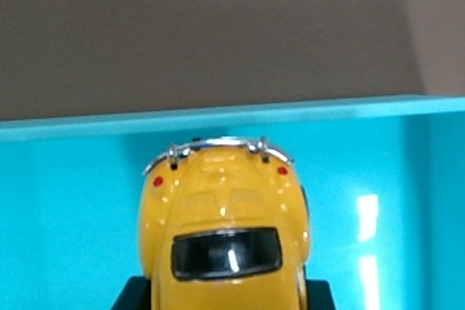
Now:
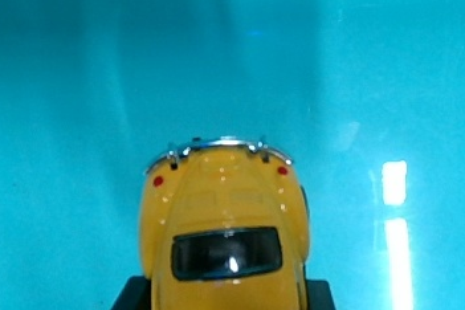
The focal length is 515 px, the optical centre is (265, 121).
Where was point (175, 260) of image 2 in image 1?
moved
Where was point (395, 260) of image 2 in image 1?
out of view
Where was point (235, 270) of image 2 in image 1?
moved
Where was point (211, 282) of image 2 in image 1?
moved
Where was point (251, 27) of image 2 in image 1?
hidden
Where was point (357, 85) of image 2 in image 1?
hidden
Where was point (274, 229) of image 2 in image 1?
moved
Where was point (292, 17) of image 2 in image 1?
hidden
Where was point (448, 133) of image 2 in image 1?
hidden
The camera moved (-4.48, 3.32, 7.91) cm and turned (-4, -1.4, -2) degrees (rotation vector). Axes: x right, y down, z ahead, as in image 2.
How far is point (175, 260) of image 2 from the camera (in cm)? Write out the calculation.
Same point in image 1: it moved, so can't triangulate
Estimated depth ≈ 12.0 cm
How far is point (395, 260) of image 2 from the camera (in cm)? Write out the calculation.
Same point in image 1: out of view, so can't triangulate
Estimated depth ≈ 19.8 cm
